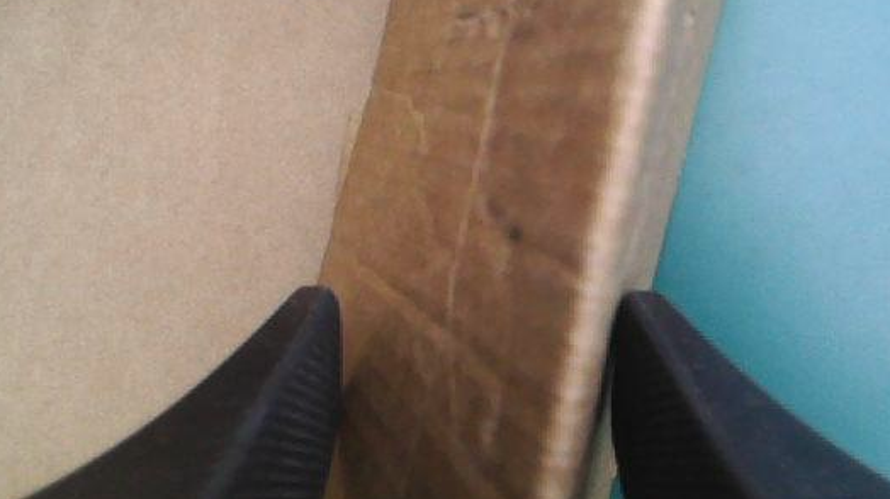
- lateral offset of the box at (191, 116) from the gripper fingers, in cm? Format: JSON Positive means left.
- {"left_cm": 6.7}
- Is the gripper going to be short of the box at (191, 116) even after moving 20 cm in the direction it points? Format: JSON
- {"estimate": false}
